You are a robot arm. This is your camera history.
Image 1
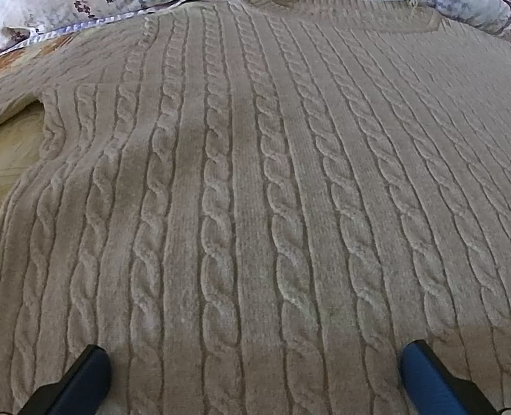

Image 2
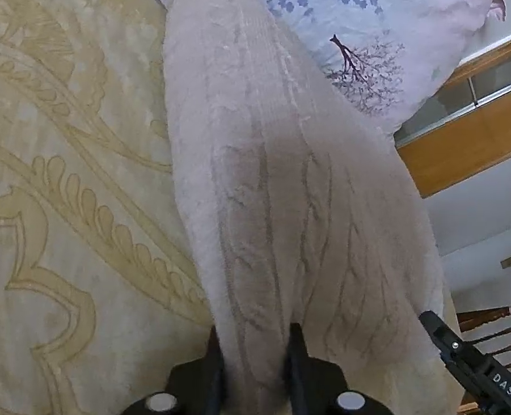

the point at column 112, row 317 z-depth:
9.9 cm
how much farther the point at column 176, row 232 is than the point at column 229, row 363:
4.3 cm
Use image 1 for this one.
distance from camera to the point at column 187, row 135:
17.5 cm
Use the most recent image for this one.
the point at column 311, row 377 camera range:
8.4 cm
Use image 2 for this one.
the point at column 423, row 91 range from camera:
38.5 cm
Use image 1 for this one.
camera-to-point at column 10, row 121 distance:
22.8 cm
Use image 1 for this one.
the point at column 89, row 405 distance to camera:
8.5 cm
